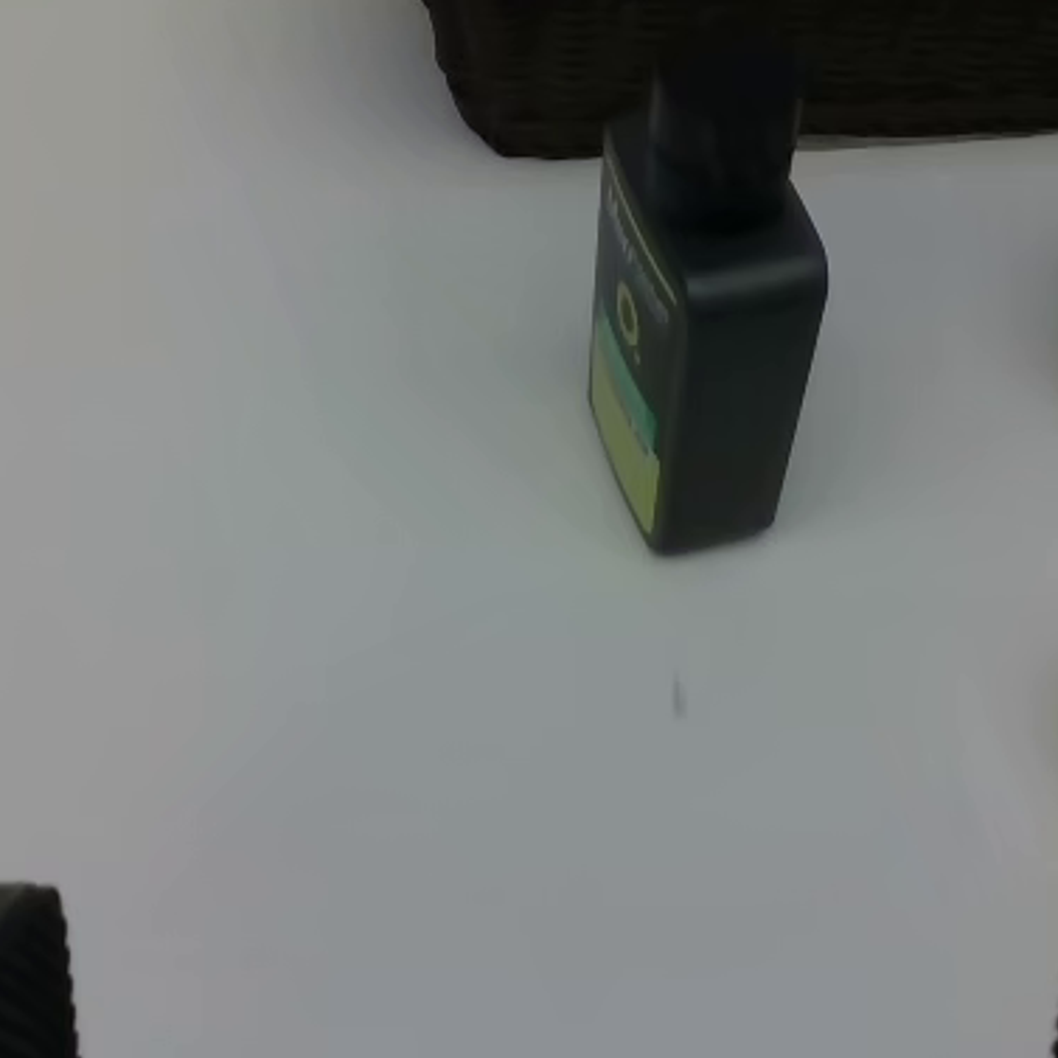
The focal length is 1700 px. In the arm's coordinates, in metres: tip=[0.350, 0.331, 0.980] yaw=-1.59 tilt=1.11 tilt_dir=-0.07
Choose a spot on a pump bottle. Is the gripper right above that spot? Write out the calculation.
Pump bottle: at (705, 307)
Where the gripper would land: below the image
Error right in the image ~ 0.047 m
Error up in the image ~ 0.203 m
Image right, in the arm's axes = (cos(yaw), sin(yaw)) = (cos(-1.59), sin(-1.59)) = (-0.019, -1.000)
Image up, in the arm's axes = (-sin(yaw), cos(yaw)) = (1.000, -0.019)
Move = error right * image right + error up * image up = 0.047 * (-0.019, -1.000) + 0.203 * (1.000, -0.019) = (0.202, -0.051) m
Target = tip + move = (0.350, 0.331) + (0.202, -0.051) = (0.552, 0.280) m
Length of the move = sqrt(0.202**2 + (-0.051)**2) = 0.208 m
Lined up (within 0.02 m)? 0.208 >= 0.02, so no
